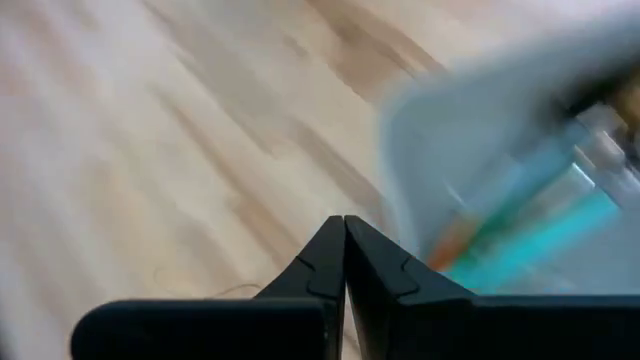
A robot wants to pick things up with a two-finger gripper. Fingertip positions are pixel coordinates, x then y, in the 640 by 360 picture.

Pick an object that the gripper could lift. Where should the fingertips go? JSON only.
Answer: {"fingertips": [[506, 216], [545, 272]]}

